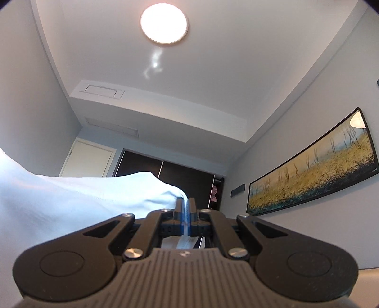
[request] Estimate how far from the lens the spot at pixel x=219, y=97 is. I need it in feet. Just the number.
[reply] 6.3
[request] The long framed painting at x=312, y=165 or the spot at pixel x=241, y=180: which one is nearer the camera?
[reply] long framed painting at x=312, y=165
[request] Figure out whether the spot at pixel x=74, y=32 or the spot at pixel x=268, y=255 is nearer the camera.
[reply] spot at pixel x=268, y=255
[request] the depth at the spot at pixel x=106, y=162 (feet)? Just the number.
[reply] 10.1
